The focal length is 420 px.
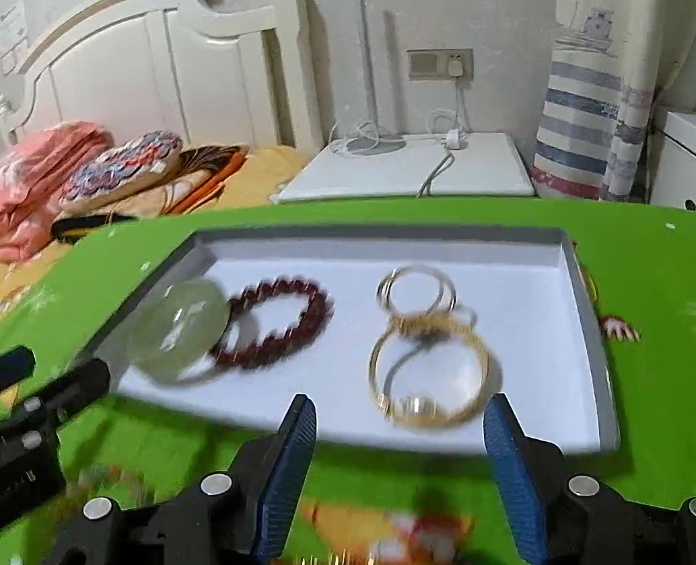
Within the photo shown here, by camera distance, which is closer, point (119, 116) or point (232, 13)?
point (232, 13)

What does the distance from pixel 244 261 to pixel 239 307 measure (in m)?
0.067

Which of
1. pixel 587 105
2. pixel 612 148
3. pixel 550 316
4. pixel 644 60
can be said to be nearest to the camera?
pixel 550 316

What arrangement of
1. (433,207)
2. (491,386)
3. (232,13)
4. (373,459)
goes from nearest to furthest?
(373,459), (491,386), (433,207), (232,13)

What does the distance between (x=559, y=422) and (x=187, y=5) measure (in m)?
1.334

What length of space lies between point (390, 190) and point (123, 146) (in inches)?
31.77

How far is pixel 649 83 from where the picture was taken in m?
0.427

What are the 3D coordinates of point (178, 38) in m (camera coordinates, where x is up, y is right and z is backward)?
(0.744, -0.537, -1.036)

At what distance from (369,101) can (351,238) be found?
902mm

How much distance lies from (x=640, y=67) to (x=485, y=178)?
39.7cm

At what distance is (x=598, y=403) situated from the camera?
0.150 m

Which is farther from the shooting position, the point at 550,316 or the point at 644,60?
the point at 644,60

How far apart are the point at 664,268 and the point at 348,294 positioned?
0.779ft

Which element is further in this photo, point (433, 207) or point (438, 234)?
point (433, 207)

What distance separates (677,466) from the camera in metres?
0.130

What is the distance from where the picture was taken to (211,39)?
40.37 inches

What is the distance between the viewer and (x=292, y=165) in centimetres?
105.1

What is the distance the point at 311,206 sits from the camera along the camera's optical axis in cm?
42.1

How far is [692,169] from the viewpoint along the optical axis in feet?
1.334

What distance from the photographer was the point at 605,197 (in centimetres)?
58.5

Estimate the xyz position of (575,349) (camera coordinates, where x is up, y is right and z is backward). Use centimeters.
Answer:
(-3.5, 12.1, -19.6)

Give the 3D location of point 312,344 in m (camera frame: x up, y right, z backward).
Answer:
(-0.036, -0.021, -0.241)

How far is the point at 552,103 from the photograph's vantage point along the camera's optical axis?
730mm
